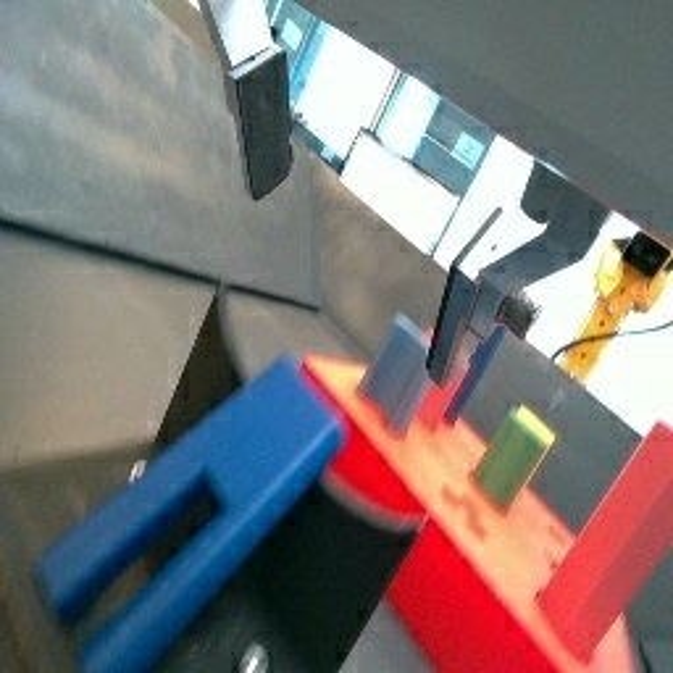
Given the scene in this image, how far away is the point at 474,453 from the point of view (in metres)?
0.38

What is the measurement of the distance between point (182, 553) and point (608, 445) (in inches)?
20.49

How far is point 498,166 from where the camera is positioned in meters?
2.82

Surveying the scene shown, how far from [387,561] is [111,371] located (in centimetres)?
17.6

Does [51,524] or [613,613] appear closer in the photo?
[51,524]

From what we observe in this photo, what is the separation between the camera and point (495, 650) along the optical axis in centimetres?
20.7

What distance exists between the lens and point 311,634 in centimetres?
16.3

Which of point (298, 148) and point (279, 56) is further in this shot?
point (298, 148)

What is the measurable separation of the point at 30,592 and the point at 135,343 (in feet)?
0.57

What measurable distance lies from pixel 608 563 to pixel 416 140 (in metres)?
3.28

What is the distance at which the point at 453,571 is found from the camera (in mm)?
221

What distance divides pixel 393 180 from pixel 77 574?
8.029 feet

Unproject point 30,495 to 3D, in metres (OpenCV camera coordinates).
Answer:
(-0.107, 0.043, 0.146)

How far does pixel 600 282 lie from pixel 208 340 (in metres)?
0.56

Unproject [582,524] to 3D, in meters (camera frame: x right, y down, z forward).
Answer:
(0.298, 0.166, 0.478)

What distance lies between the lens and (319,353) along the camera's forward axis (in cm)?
49.3

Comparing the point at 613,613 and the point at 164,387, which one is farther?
the point at 164,387

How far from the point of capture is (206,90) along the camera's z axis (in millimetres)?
470

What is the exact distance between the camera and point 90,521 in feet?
0.42

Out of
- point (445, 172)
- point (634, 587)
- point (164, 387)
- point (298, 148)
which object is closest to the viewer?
point (634, 587)

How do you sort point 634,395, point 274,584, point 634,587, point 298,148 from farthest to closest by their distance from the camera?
point 634,395, point 298,148, point 634,587, point 274,584

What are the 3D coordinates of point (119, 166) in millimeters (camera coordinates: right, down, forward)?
(-179, -109, 349)

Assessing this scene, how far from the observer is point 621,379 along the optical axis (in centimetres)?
223.6
